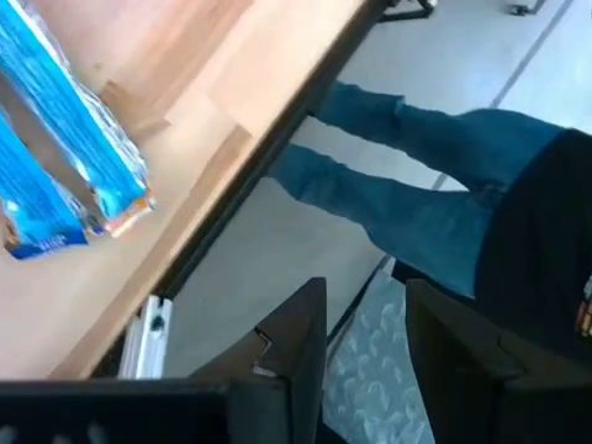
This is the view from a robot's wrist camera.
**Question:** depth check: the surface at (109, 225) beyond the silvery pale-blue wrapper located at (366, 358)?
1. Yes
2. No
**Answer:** 2.

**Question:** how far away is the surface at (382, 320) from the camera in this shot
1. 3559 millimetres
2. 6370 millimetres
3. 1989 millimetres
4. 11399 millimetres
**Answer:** 3.

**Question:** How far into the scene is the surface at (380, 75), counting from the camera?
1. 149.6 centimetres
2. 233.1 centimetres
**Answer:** 1.

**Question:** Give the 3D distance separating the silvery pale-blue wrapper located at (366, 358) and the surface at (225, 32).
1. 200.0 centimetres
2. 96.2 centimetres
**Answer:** 1.

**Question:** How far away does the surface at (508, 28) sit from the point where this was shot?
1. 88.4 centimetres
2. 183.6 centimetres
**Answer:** 2.

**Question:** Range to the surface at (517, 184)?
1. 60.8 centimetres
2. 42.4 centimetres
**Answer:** 1.

